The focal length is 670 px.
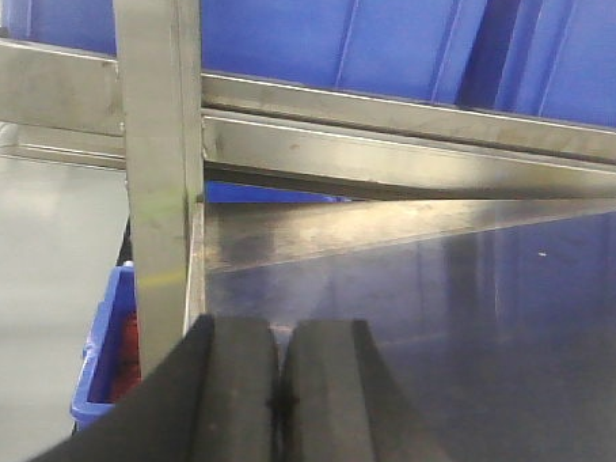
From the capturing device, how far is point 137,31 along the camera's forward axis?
0.520 m

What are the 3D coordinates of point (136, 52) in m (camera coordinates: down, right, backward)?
(-0.143, -0.137, -0.526)

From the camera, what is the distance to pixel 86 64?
0.556 m

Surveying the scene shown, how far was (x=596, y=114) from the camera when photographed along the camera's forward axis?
2.288 feet

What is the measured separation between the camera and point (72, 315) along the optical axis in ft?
5.819

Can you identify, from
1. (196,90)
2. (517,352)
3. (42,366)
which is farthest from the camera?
(42,366)

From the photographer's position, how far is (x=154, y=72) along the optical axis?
0.535m

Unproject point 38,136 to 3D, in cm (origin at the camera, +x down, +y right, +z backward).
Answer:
(-8.6, -24.7, -60.2)

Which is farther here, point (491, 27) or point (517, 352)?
point (491, 27)

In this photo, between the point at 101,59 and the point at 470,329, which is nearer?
the point at 470,329

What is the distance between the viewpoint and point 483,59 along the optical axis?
28.74 inches

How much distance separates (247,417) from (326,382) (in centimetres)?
1.3

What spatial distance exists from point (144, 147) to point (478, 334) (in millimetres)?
315

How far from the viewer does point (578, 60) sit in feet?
2.203

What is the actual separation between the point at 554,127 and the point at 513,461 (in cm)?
42.6

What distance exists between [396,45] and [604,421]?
42.7cm

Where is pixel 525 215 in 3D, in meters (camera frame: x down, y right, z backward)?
(-0.014, 0.184, -0.588)

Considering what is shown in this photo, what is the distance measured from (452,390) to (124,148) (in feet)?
1.183

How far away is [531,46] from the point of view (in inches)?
26.20

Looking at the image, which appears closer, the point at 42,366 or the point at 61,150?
the point at 61,150

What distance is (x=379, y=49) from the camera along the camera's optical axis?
0.661 meters

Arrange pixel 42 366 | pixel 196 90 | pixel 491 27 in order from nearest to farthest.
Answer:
pixel 196 90 < pixel 491 27 < pixel 42 366

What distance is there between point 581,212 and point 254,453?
0.579 meters
